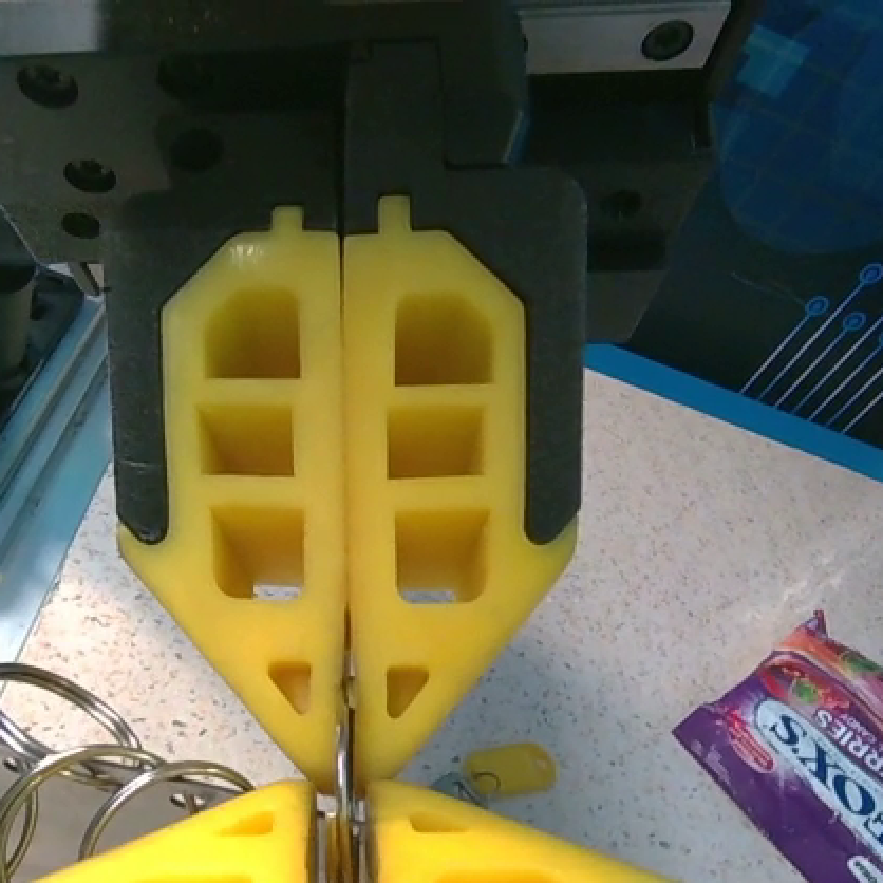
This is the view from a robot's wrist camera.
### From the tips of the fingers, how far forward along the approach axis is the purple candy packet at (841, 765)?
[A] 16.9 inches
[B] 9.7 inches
[B]

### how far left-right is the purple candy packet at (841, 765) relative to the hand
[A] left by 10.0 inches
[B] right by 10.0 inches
[B]

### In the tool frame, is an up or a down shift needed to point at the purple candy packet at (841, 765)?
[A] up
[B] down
[B]

